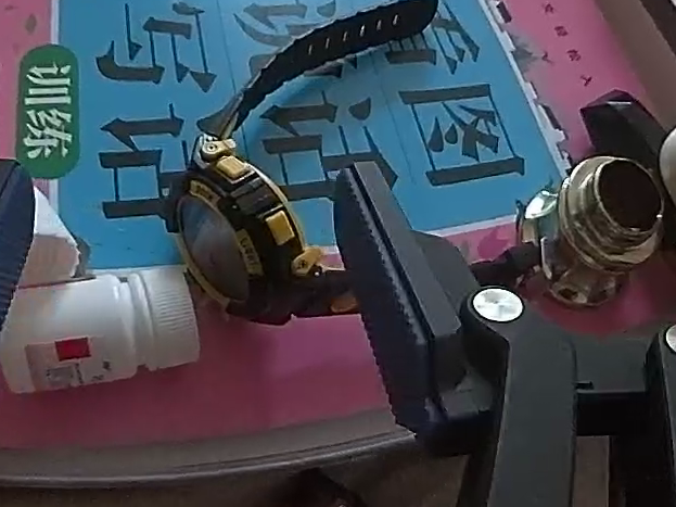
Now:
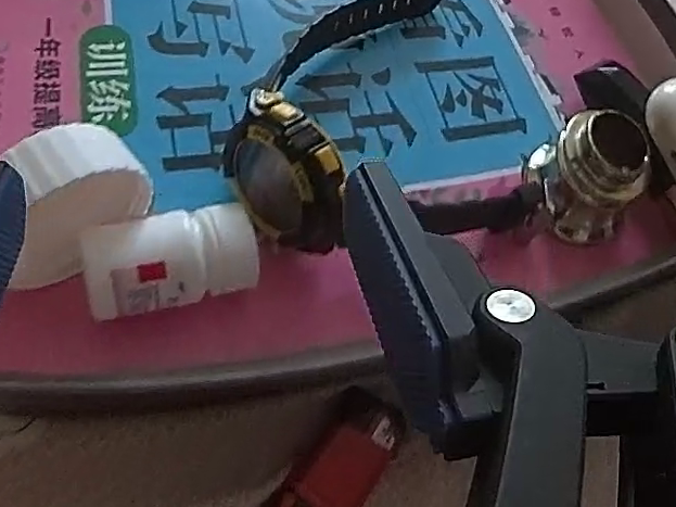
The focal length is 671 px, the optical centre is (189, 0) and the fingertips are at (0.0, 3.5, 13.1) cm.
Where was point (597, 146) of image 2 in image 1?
[603, 200]
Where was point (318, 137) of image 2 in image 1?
[271, 198]
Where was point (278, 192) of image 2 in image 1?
[225, 257]
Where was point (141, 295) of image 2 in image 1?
[61, 373]
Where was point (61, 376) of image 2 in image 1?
out of view
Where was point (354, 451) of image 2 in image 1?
out of view
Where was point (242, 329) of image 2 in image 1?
[179, 409]
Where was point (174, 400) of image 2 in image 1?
[93, 492]
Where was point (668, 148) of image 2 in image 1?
out of view
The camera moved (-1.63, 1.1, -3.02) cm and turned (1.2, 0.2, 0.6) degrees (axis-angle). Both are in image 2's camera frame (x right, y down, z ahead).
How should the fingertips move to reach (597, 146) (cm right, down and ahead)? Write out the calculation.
Match in image 1: (603, 200)
Lens distortion: too large to triangulate
Estimated depth ≈ 18.5 cm
Right of the camera ≈ 13.2 cm
Down from the camera ≈ 4.7 cm
From the fingertips = (right, down, depth) - fingertips = (13.2, 4.7, 18.5) - (0.0, 3.5, 13.1) = (13.2, 1.2, 5.4) cm
Is that point where the fingertips would close? no
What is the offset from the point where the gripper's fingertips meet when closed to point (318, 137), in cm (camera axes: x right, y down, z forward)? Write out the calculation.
Match in image 1: (271, 198)
Lens distortion: small
Corrected for the turn = (271, 198) rotated by (-1.2, -0.2, -0.6) degrees = (271, 212)
Parallax in y = 212 - 137 = 75 px
Pixels from centre = 212 - 0 = 212 px
Depth = (focal length * move down - pixels from centre * move ahead) / parallax = (671 * 1.1 - 212 * (-3.02)) / 75 = (738.1 - (-640.24)) / 75 = 1378.34 / 75 = 18.4 cm
Right of the camera = (x - centre x) * depth / focal length = (318 - 189) * 18.4 / 671 = 3.5 cm
Down from the camera = (y - centre y) * depth / focal length = (137 - 0) * 18.4 / 671 = 3.8 cm
From the fingertips = (right, down, depth) - fingertips = (3.5, 3.8, 18.4) - (0.0, 3.5, 13.1) = (3.5, 0.3, 5.3) cm
Is that point where the fingertips would close? no
